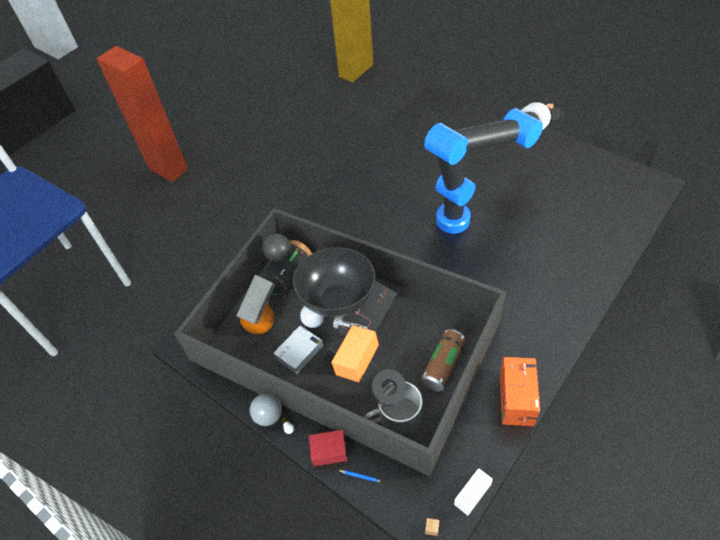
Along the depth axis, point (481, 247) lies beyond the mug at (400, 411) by 0.26 metres.
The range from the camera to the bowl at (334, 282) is 1.41 metres.
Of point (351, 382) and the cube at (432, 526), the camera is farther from point (351, 382).
